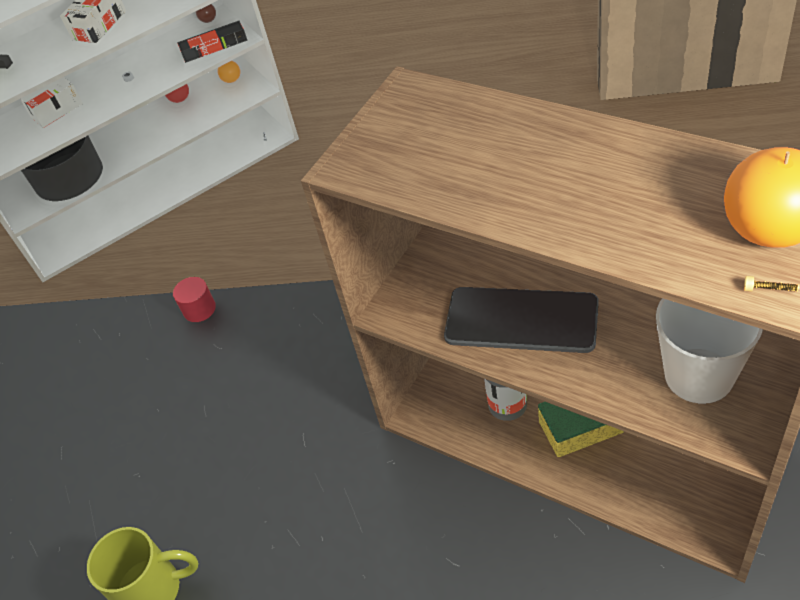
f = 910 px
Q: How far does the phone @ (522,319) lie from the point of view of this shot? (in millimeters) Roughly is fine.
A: Roughly 956 millimeters.
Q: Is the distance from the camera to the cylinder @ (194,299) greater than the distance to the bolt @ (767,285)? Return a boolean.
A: True
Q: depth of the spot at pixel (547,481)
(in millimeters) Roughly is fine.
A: Looks like 1077 millimeters.
